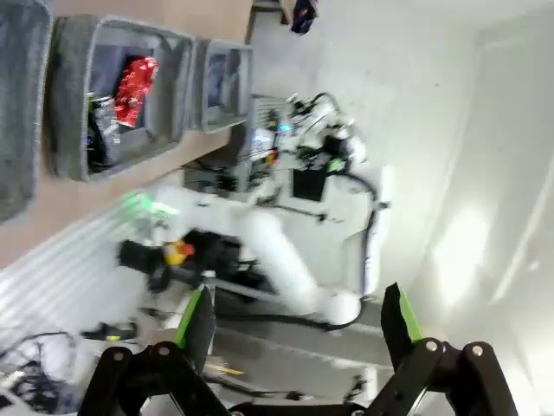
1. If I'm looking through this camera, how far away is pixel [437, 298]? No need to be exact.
Approximately 2714 millimetres.
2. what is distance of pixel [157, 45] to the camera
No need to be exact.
Approximately 500 millimetres.
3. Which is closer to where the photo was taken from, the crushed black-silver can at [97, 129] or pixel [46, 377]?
The crushed black-silver can at [97, 129].
